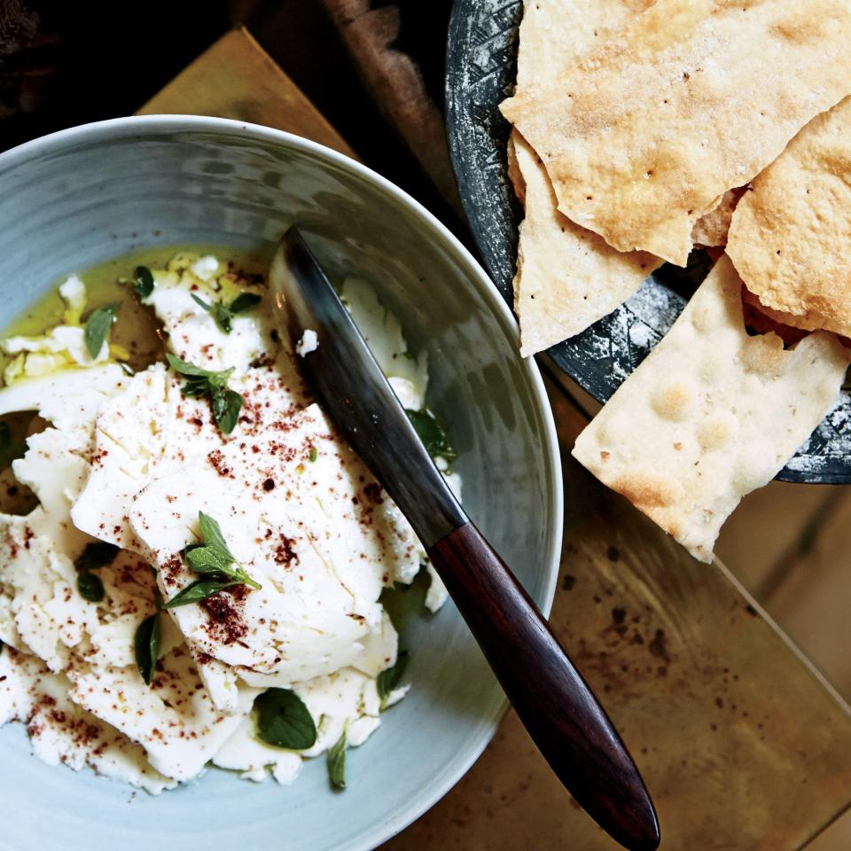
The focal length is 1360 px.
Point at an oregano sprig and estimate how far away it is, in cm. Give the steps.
Location: (149, 642)
Endpoints: (145, 684), (158, 588)
Apparent size = sqrt((158 - 145)^2 + (684 - 588)^2) = 97 px
Actual size ≈ 3.0 cm
Distance = focal length * actual size / apparent size = 1360 * 3.0 / 97 = 42.1 cm
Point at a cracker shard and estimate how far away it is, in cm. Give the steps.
Location: (564, 267)
Endpoints: (519, 136), (583, 329)
Apparent size = sqrt((583 - 519)^2 + (329 - 136)^2) = 203 px
Actual size ≈ 6.2 cm
Distance = focal length * actual size / apparent size = 1360 * 6.2 / 203 = 41.5 cm
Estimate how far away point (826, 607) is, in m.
0.512
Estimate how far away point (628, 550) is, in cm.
48.7
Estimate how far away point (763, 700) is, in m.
0.488
